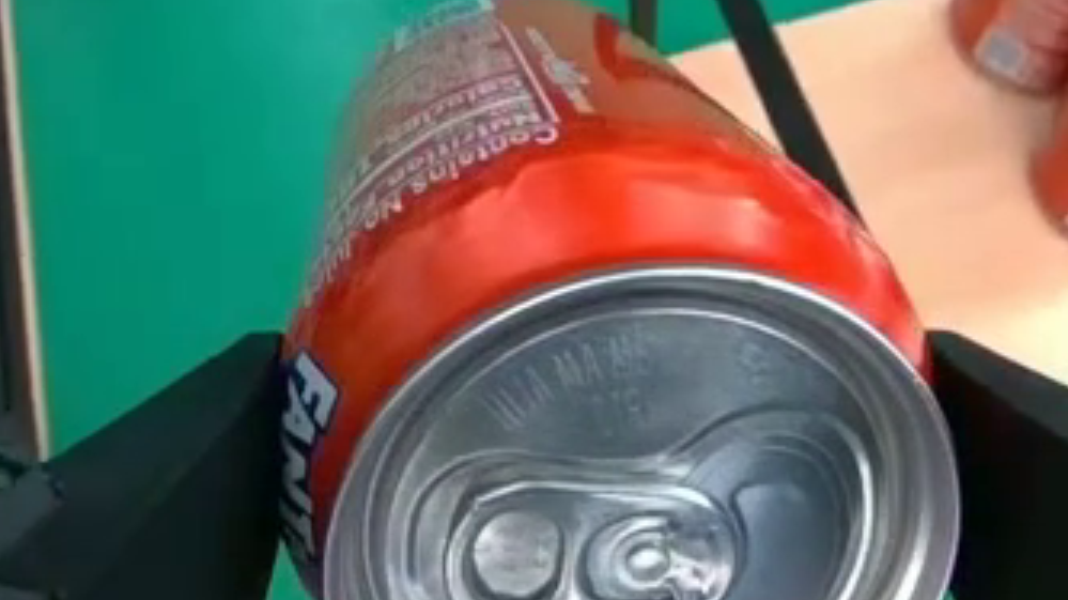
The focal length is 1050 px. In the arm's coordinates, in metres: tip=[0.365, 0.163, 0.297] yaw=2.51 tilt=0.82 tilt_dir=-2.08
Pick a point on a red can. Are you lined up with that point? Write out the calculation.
Red can: at (607, 412)
Where the gripper would land if it went straight down: (621, 391)
Gap right in the image ≈ 0.000 m
Gap up in the image ≈ -0.008 m
Image right, in the arm's axes = (cos(yaw), sin(yaw)) = (cos(2.51), sin(2.51)) = (-0.807, 0.590)
Image up, in the arm's axes = (-sin(yaw), cos(yaw)) = (-0.590, -0.807)
Move = gap right * image right + gap up * image up = 0.000 * (-0.807, 0.590) + (-0.008) * (-0.590, -0.807) = (0.005, 0.006) m
Goal = tip + move = (0.365, 0.163) + (0.005, 0.006) = (0.370, 0.169) m
Length of the move = sqrt(0.005^2 + 0.006^2) = 0.008 m
Lined up (within 0.02 m)? 0.008 < 0.02, so yes
